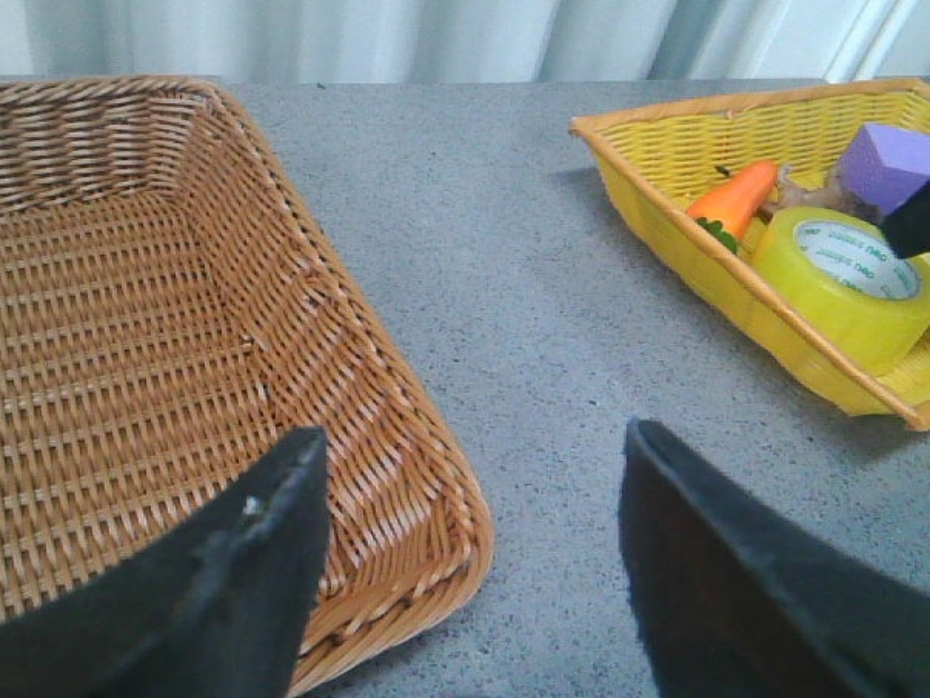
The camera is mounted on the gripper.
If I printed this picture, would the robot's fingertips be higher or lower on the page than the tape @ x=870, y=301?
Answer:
lower
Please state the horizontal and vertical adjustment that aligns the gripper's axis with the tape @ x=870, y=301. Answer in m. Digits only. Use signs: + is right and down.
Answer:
[0.227, 0.081]
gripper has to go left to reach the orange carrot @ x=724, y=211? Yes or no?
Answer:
no
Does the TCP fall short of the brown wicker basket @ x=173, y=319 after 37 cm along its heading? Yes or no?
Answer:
no
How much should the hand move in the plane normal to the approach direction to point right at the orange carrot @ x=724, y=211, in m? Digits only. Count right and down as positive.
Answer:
[0.169, 0.050]
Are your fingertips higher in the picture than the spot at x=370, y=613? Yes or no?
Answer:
yes
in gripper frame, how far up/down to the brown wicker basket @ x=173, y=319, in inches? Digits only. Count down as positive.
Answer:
2.6
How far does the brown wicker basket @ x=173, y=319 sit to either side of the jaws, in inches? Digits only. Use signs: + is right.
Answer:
-5.5
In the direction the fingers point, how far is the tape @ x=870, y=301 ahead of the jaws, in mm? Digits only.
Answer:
301
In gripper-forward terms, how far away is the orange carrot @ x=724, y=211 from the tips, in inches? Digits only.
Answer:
15.2
